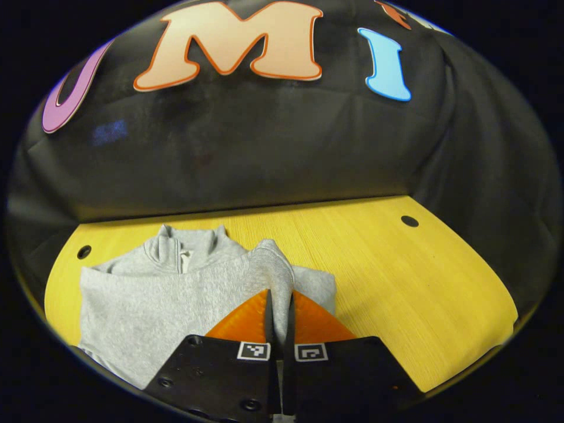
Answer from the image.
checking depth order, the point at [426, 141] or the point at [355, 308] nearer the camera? the point at [355, 308]
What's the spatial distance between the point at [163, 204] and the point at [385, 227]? 0.499 m
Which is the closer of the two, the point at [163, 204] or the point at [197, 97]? the point at [197, 97]
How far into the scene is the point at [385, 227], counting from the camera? 0.381 m
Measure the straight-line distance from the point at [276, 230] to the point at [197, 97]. 0.328 m
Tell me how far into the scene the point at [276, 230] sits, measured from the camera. 0.364 m
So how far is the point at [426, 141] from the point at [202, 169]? 0.608 m
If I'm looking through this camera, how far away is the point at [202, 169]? 0.346 m
